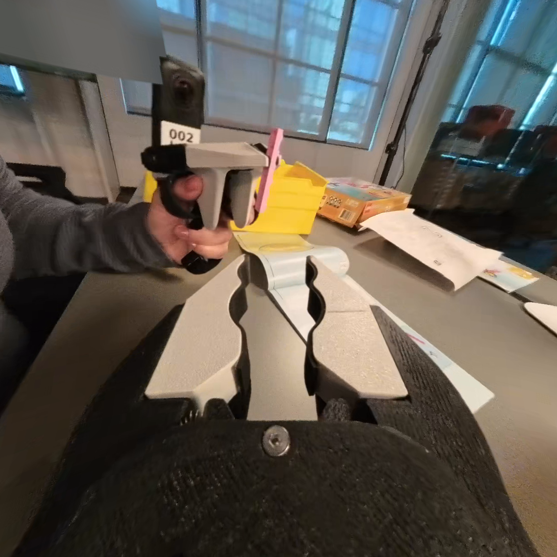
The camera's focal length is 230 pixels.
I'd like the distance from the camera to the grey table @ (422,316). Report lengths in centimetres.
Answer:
28.5 centimetres or so.
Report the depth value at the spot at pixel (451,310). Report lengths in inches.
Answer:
Its depth is about 12.0 inches.
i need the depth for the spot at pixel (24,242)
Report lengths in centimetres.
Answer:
It's roughly 25.6 centimetres from the lens.
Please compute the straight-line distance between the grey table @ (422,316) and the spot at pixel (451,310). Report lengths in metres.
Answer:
0.055 metres or so.
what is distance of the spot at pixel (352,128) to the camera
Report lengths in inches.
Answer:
Estimated at 124.1 inches.
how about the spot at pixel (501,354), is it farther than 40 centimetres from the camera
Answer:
no
